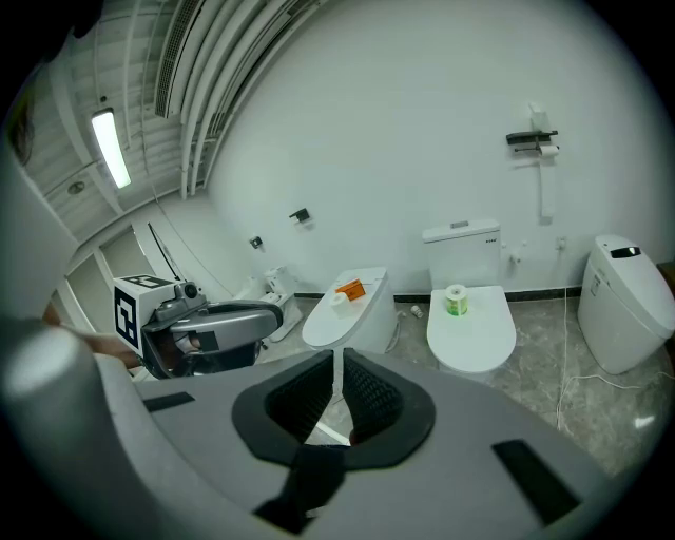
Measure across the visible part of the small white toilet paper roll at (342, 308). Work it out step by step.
Actual size ≈ 13.7 cm
Opposite edges: (334, 294), (347, 316)
Size in the image = √((347 - 334)² + (316 - 294)²) = 26 px
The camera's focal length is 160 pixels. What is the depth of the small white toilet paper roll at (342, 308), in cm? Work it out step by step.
Depth = focal length × actual size / size in the image = 160 × 13.7 / 26 = 84.3 cm
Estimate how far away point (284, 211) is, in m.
1.637
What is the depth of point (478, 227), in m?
0.559
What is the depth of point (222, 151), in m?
1.625
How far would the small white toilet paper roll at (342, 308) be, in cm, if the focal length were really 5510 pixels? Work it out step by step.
Depth = focal length × actual size / size in the image = 5510 × 13.7 / 26 = 2903.3 cm
